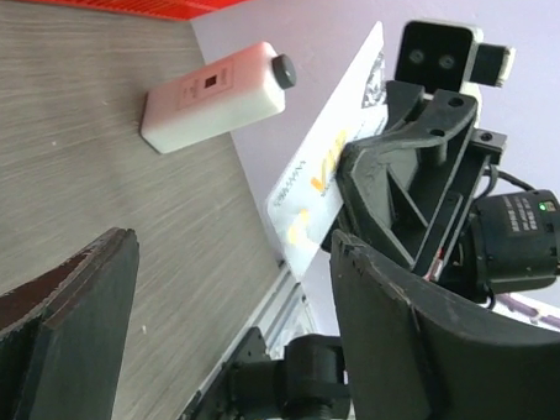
Quick one: depth of the spot at pixel <489, 327> (inches)? Tell me briefly. -> It's 3.0 in away.
Depth to the spot at pixel <439, 136>, please. [inches] Tell me briefly. -> The depth is 9.3 in.
Work out how far the spot at pixel <275, 40> is from the camera's viewpoint. [inches] Tell me briefly. -> Roughly 28.3 in.
distance camera the spot at pixel <558, 114>
[inches] Tell me briefly. -> It's about 25.9 in away.
How far away does the spot at pixel <162, 176> sit from the point where this was shot (inches)? Tell me briefly. -> About 21.9 in.
dist the spot at pixel <558, 114> to the spot at pixel <489, 327> (inches)? Tell me briefly. -> About 27.1 in, straight-line.
